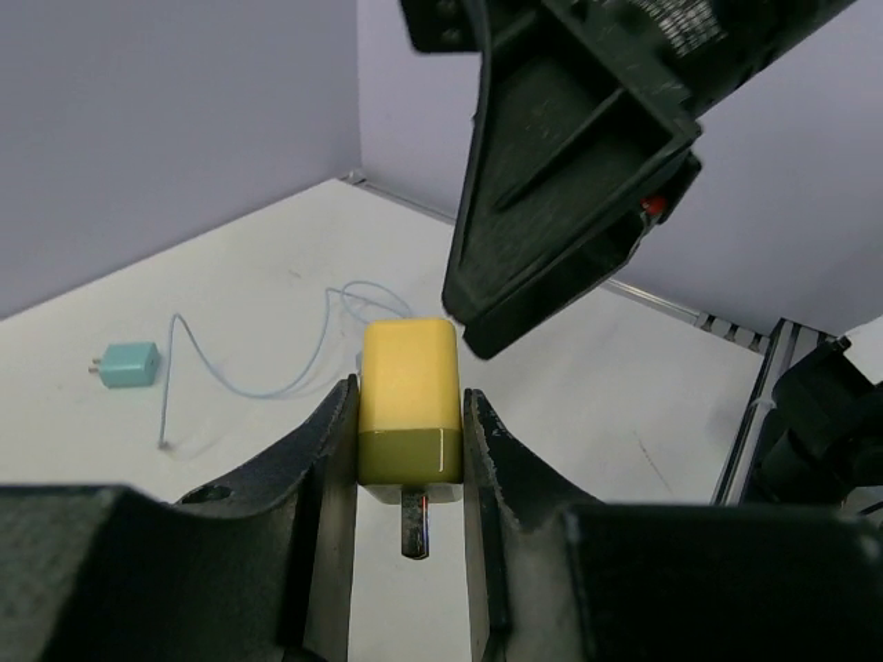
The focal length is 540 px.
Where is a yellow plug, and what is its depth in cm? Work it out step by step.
Position in the image: (409, 407)
Edges: (410, 320), (410, 556)
Apparent span = 556 − 320 = 236 px
Real span ≈ 6.0 cm
Depth = focal length × real span / apparent span = 540 × 6.0 / 236 = 13.7 cm
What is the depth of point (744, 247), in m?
0.663
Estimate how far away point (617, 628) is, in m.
0.032
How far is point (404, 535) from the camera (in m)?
0.134
